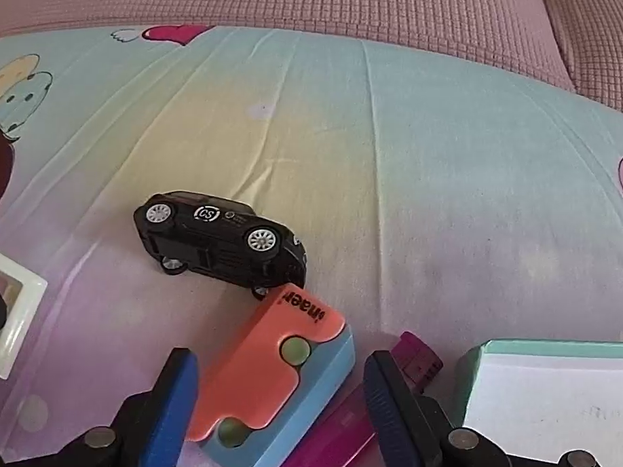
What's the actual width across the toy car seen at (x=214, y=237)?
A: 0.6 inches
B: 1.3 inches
B
